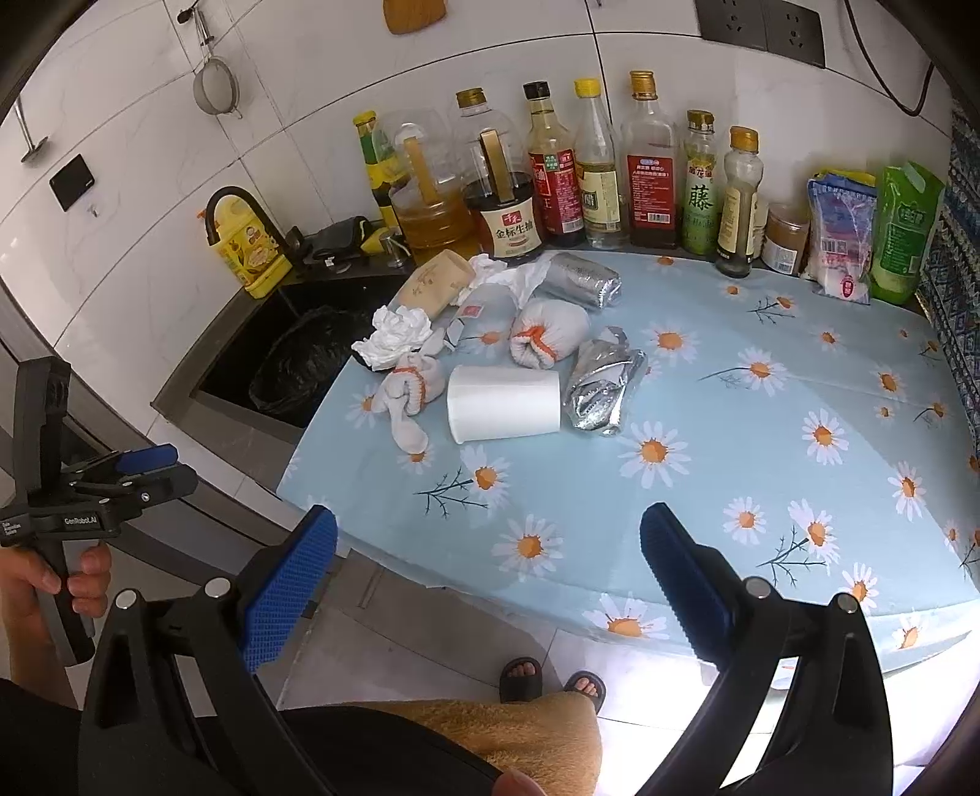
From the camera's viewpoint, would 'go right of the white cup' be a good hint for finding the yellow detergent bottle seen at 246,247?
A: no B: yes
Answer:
A: no
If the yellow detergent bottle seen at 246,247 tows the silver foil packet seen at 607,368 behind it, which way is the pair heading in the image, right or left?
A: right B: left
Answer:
B: left
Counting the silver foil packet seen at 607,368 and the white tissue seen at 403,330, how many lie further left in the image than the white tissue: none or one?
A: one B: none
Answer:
B: none
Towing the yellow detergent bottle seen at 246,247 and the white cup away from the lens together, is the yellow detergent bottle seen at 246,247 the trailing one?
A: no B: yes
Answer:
A: no
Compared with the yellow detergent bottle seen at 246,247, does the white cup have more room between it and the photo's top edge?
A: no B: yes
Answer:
B: yes
